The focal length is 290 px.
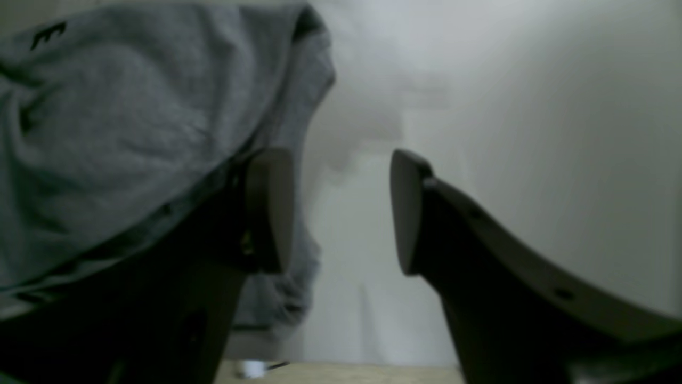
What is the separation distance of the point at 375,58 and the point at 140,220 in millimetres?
206

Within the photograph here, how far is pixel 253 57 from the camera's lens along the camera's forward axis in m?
0.212

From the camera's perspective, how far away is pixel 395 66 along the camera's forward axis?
0.222 meters

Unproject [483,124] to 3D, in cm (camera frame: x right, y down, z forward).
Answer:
(10.5, -5.1, 21.8)

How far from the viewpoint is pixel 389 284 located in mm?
210

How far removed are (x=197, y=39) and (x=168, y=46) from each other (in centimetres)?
2.3

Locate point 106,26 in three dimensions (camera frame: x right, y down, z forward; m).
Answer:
(-0.176, -0.123, 0.215)

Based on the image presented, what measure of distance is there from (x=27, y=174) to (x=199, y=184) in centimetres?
11.5

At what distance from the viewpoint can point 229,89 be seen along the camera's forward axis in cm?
21.3

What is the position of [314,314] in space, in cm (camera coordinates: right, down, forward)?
(-2.0, 8.8, 21.0)

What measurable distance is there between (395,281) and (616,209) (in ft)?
0.559

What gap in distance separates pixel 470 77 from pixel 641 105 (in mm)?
132

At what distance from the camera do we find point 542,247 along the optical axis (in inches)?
8.24

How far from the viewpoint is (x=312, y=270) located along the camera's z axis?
0.680 feet

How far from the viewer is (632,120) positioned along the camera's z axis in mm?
217

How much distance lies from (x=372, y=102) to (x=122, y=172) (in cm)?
18.6

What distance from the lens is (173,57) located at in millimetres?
220

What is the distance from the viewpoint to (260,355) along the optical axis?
0.209m
